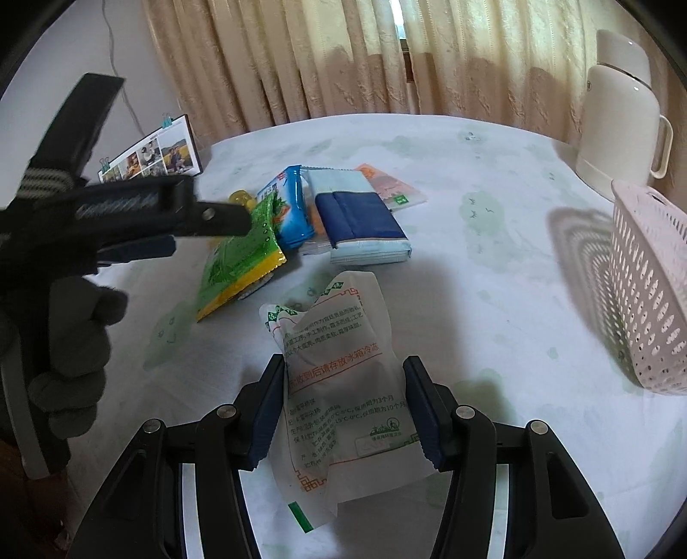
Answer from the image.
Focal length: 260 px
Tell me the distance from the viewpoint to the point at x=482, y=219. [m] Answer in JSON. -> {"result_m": 0.199}
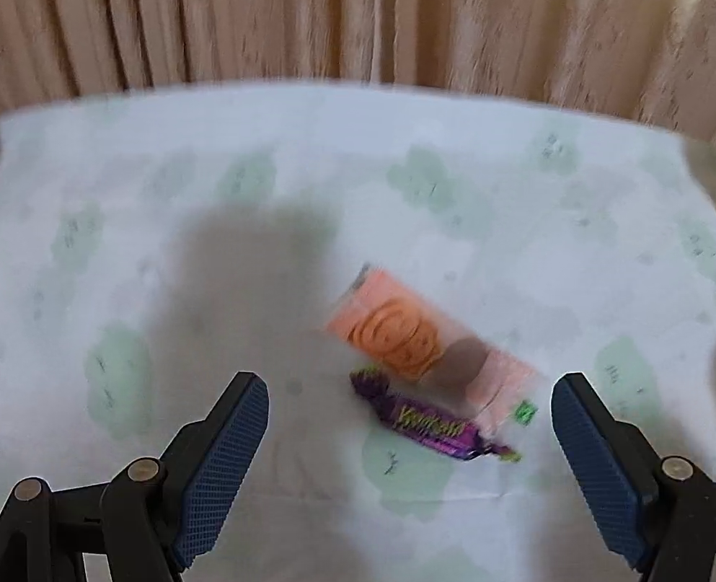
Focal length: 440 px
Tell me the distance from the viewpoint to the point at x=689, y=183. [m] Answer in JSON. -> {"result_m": 0.317}
